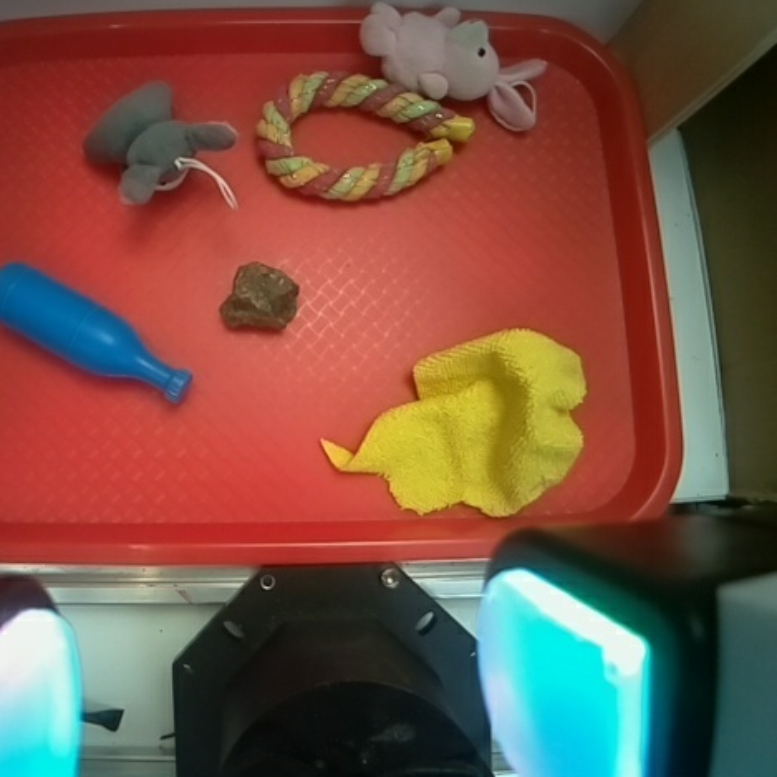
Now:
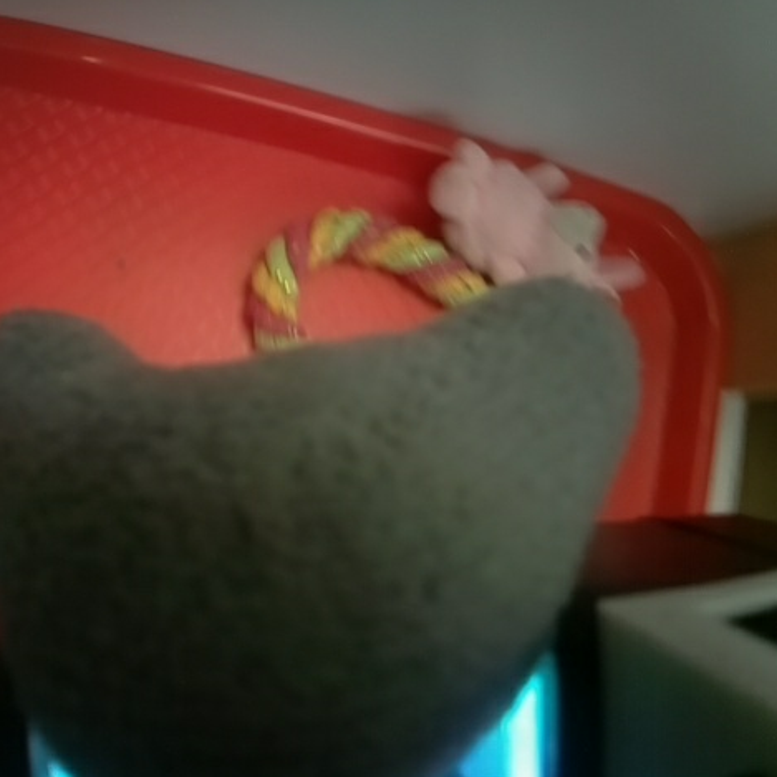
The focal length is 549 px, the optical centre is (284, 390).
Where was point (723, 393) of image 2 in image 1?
[648, 141]
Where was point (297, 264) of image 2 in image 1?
[284, 111]
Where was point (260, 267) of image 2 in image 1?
[260, 121]
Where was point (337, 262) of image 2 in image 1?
[313, 110]
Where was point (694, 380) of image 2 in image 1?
[618, 133]
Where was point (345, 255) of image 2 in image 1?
[317, 104]
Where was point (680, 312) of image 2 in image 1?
[594, 91]
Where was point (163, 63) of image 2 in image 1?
[171, 17]
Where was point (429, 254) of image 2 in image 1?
[375, 86]
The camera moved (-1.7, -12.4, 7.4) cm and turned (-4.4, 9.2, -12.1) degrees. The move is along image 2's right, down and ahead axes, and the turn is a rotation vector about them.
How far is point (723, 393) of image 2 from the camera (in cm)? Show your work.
Match in image 1: (648, 141)
Lens distortion: too large to triangulate
Estimated depth ≈ 23.5 cm
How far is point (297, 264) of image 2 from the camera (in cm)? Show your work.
Match in image 1: (284, 111)
Lens distortion: small
Without the rotation = (284, 111) rotated by (4.4, -9.2, 12.1) degrees = (260, 52)
Disparity in y = 52 - 264 = -212 px
Pixels from centre = 52 - 390 = -338 px
Depth = (focal length · move down - pixels from centre · move ahead) / disparity = (549 · (-12.4) - (-338) · 7.4) / (-212) = (-6807.6 - (-2501.2)) / (-212) = -4306.4 / (-212) = 20.3 cm
